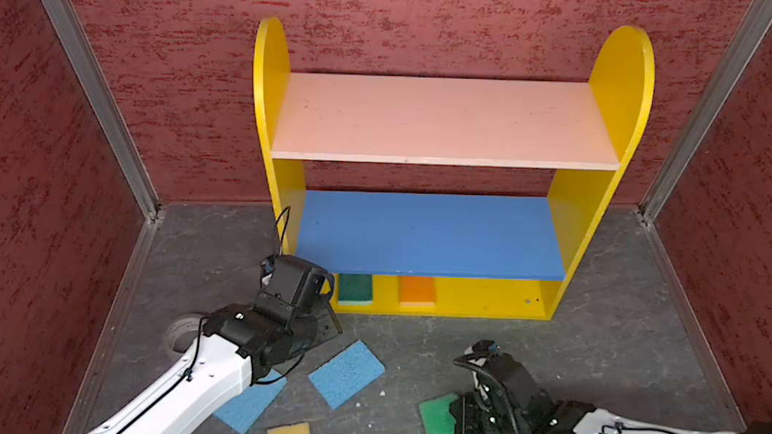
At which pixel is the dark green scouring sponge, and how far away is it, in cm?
(355, 289), 105.6 cm
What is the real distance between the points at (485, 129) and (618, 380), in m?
0.536
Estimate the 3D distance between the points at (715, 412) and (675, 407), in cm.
7.8
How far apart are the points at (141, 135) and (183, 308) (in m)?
0.391
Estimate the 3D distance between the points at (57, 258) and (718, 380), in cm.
125.1
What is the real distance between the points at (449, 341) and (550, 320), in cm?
21.1
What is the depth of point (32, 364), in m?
0.853
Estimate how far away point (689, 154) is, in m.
1.131
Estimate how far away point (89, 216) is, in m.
1.022
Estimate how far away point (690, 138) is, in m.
1.101
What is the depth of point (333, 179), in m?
1.210
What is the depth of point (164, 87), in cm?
103.6
